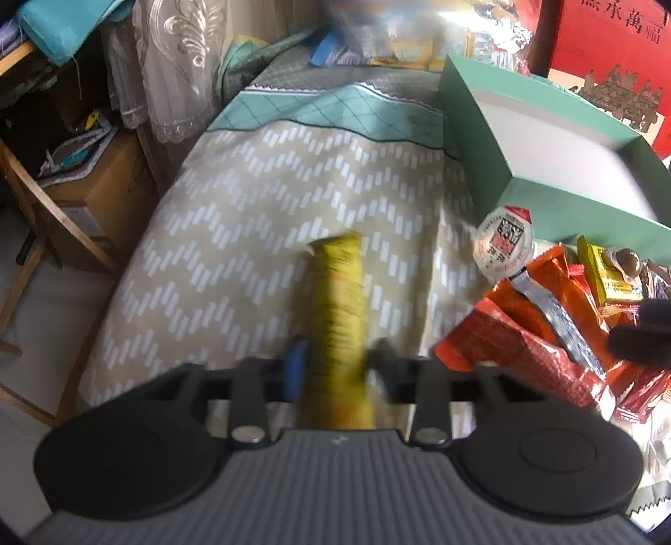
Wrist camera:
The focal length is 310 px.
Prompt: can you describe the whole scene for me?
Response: a table covered with a grey and white patterned cloth has a pile of red, orange and yellow snack wrappers on the right, next to an open green box. a black gripper at the bottom has a blurry yellow packet between its fingers. behind the table there's a red item with chinese writing, some plastic packaging and a lacy curtain, with a cardboard box and wooden legs off to the left.

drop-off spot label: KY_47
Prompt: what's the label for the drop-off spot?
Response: KY_47

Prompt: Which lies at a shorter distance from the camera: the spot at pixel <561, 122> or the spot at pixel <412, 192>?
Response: spot at pixel <412, 192>

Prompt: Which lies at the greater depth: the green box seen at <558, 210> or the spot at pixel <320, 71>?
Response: spot at pixel <320, 71>

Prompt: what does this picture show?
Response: a black gripper is holding a yellow wrapped snack over a patterned tablecloth, with more snack packets and an open green box on the right.

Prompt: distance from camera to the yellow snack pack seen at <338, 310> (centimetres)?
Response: 14.6

